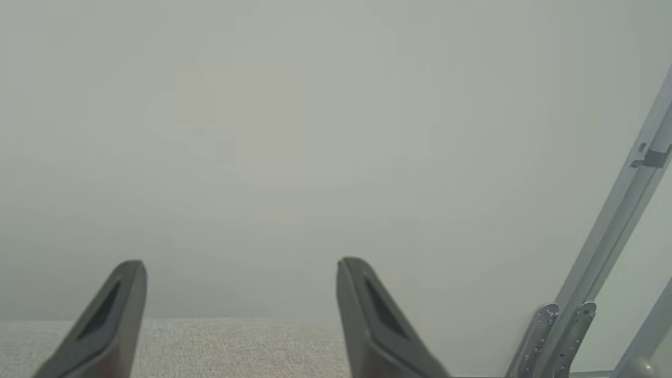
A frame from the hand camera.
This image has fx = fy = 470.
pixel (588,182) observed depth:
749 mm
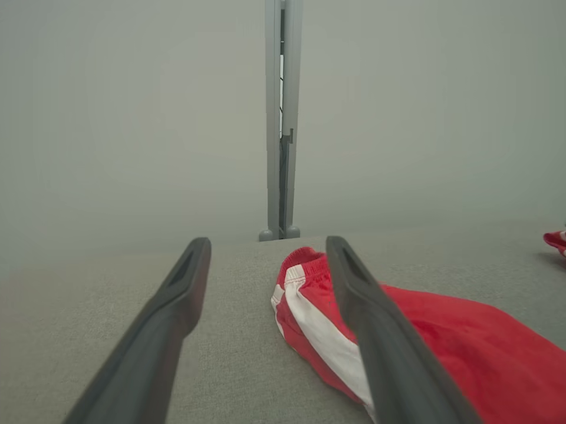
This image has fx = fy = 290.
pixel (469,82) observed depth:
721 mm
